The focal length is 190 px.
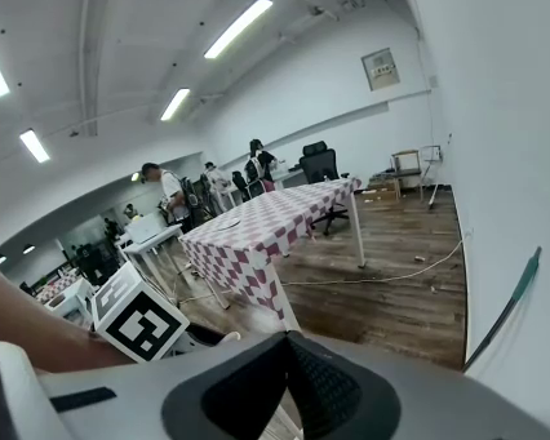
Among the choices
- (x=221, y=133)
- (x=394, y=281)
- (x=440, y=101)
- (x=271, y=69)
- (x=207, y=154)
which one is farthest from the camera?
(x=207, y=154)

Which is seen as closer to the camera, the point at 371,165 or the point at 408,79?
the point at 408,79

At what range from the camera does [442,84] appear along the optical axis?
1.349 meters

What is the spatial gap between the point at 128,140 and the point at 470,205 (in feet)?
19.796

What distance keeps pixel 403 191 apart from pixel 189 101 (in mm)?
5003

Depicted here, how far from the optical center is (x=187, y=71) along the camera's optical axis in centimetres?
300.8

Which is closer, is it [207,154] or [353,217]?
[353,217]

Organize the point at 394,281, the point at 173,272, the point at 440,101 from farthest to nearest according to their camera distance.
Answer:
the point at 173,272, the point at 440,101, the point at 394,281

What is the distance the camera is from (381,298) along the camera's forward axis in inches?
44.53

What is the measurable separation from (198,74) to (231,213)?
3393 mm

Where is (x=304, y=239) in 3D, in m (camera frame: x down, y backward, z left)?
(0.246, -2.459, -0.369)

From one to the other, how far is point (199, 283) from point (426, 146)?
360.2 cm

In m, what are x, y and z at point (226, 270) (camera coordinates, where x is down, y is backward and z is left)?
(0.269, -1.023, 0.264)

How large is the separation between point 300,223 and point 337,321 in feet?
2.342

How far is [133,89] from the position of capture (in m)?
3.016

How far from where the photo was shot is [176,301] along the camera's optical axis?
79.57 inches

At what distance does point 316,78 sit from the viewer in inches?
114.14

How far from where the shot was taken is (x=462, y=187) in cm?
118.9

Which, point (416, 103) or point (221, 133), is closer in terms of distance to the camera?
point (416, 103)

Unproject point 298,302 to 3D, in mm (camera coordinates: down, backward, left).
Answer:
(636, -1414, -180)

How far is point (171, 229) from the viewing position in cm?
214.6

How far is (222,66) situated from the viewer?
3.243m

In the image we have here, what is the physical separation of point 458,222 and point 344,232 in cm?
127.4
